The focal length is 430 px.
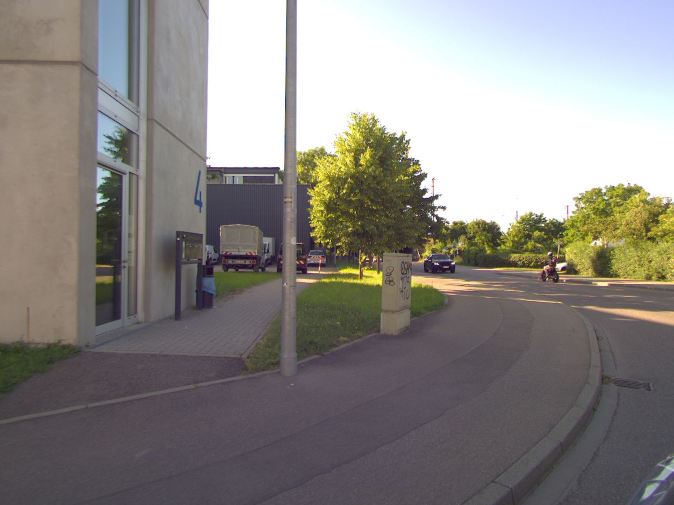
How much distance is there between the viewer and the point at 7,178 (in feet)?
17.1

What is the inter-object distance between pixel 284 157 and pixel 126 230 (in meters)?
3.94

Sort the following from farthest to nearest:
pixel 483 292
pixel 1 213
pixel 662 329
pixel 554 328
pixel 483 292, pixel 662 329, pixel 554 328, pixel 1 213

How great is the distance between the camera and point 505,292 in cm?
1610

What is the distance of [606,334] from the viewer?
8.46 m

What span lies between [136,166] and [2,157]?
2.27m

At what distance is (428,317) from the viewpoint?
9.56 m

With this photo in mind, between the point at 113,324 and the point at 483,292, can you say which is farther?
the point at 483,292

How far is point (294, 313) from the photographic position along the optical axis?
8.56m

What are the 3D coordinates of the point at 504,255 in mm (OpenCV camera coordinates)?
(19762, 338, 51911)

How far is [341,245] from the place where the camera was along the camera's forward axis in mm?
19022

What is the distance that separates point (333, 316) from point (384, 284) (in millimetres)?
1066

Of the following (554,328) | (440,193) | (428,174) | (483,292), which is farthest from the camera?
(440,193)

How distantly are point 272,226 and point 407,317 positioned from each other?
3647 centimetres

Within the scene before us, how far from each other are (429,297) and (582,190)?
268ft

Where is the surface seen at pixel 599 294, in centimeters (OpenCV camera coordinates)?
(993, 151, 1673)

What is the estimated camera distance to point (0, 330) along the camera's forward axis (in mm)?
5219

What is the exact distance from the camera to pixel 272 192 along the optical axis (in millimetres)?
43375

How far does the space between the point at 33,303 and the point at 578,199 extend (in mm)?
90531

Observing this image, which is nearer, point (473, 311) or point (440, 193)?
point (473, 311)

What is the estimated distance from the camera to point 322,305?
1016 cm

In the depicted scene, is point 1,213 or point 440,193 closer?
point 1,213

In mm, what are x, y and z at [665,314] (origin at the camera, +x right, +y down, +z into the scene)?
(8291, 1514, 11229)
